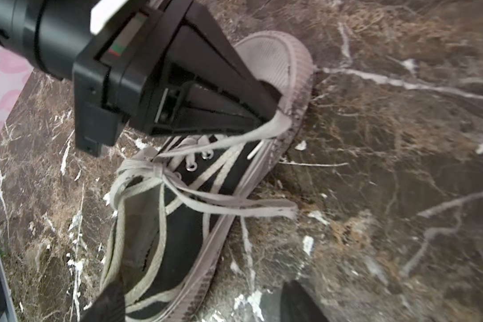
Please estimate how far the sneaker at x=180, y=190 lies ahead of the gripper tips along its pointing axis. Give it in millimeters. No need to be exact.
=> Approx. 104 mm.
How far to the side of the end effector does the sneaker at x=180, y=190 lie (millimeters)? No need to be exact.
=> I'd say 12 mm left.
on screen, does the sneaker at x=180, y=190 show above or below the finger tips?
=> The sneaker at x=180, y=190 appears above the finger tips in the camera image.
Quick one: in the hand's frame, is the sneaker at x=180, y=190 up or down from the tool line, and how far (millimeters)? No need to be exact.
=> Move the gripper 40 mm down.
